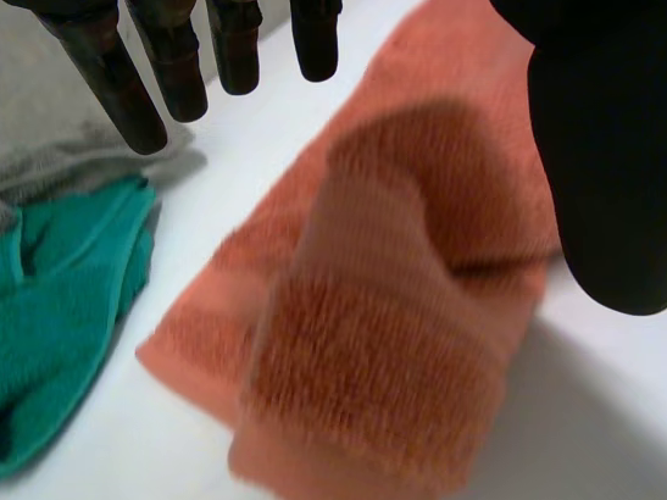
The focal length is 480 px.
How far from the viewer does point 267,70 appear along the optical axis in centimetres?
50.8

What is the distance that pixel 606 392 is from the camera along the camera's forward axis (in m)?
0.158

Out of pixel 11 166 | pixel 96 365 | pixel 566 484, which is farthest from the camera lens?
pixel 11 166

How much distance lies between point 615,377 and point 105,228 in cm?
32.8

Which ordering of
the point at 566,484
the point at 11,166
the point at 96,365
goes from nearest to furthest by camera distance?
the point at 566,484 < the point at 96,365 < the point at 11,166

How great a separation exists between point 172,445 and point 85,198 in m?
0.240

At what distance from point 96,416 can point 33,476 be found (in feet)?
0.127

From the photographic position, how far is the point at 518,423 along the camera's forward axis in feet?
0.529

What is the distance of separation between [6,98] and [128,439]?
0.514 meters

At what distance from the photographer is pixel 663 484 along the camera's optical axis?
13.7 centimetres

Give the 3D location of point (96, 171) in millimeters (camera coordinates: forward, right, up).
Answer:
(388, -193, 64)

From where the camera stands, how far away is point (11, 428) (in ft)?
0.821

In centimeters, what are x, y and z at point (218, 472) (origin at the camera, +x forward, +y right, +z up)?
(20.1, -4.9, -9.5)

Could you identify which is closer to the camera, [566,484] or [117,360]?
[566,484]

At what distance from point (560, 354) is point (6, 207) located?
1.235 feet

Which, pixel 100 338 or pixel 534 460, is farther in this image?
pixel 100 338

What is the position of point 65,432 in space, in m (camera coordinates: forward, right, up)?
(0.247, -0.141, -0.096)

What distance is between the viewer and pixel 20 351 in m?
0.275

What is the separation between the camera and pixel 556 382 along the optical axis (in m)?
0.165

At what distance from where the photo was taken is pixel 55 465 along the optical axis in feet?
0.766

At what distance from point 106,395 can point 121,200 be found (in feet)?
0.559

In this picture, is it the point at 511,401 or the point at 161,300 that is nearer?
the point at 511,401

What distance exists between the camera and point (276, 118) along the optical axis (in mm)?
420
